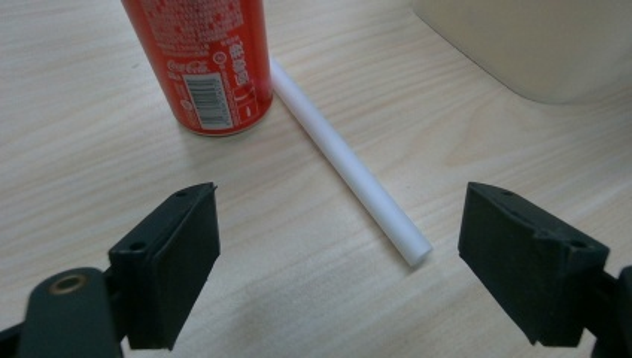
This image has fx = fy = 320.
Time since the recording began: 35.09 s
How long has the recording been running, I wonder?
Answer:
35.09 seconds
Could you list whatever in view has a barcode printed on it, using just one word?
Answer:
Can
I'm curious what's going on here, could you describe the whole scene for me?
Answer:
A red Coca-Cola can stands on a pale surface with a wood grain, and a long white stick lies beside it. Part of a smooth beige object shows at the top right. Two gripper fingers reach in from the left and right sides.
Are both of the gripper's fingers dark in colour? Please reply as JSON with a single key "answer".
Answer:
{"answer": "yes"}
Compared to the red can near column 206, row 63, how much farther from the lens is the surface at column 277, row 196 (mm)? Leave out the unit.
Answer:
21
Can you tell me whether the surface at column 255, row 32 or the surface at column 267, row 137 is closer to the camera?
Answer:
surface at column 255, row 32
